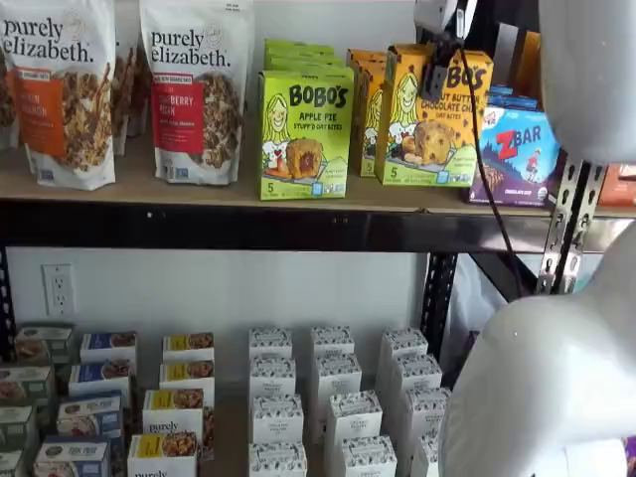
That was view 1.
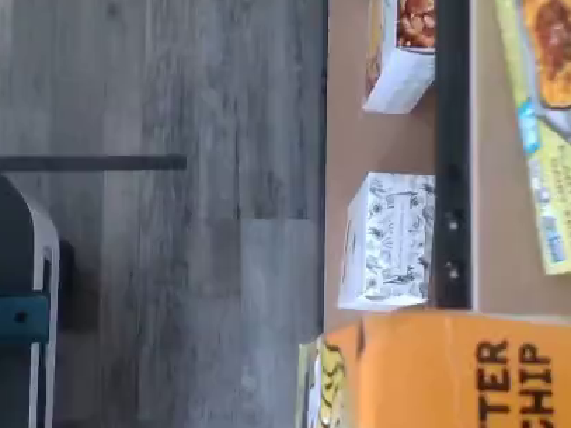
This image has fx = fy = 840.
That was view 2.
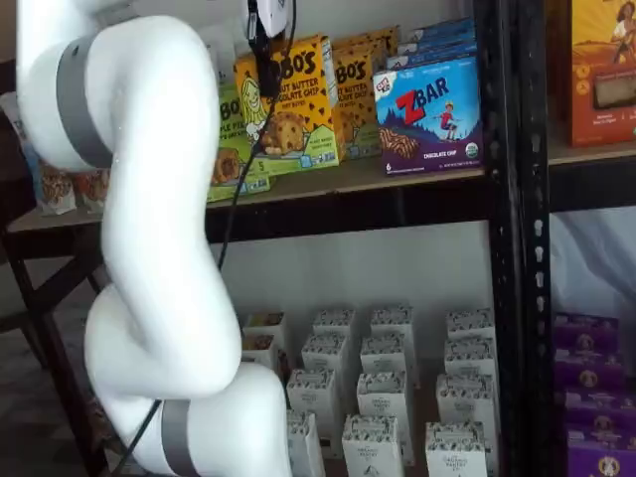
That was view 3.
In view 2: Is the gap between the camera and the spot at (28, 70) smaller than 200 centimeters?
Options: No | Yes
Yes
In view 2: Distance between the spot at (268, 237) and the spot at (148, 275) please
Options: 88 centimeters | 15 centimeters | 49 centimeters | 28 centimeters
15 centimeters
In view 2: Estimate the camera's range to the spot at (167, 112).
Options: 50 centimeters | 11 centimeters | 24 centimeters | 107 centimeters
107 centimeters
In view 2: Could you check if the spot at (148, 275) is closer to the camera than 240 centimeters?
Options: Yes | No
Yes
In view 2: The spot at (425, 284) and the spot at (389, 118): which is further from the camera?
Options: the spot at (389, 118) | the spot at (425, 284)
the spot at (389, 118)
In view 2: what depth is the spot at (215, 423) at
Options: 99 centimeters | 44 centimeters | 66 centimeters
99 centimeters
